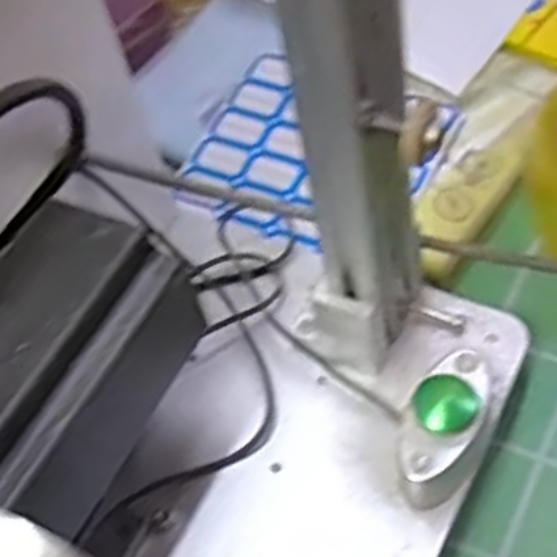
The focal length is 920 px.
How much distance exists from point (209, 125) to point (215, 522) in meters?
0.219

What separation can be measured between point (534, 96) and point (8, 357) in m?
0.308

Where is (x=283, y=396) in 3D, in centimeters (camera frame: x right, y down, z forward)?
(0.2, 4.8, 37.2)

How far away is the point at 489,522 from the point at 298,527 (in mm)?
76

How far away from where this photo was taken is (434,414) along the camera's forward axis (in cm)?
32.2

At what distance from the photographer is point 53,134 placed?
13.89 inches

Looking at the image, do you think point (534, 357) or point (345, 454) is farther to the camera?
point (534, 357)

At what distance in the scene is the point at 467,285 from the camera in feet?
1.364

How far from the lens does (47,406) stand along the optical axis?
0.890 feet

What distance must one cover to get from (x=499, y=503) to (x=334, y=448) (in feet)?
0.229

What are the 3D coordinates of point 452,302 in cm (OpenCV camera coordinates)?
(7.4, 1.0, 38.7)

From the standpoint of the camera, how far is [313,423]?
0.362 metres

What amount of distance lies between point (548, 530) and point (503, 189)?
16.1 centimetres

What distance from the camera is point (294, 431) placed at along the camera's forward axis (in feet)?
1.189

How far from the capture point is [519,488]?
354 millimetres

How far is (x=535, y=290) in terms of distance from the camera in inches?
16.10

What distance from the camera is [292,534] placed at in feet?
1.107

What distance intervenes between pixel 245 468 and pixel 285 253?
10.4cm

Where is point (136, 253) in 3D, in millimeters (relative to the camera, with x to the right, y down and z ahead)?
(-43, -7, 294)
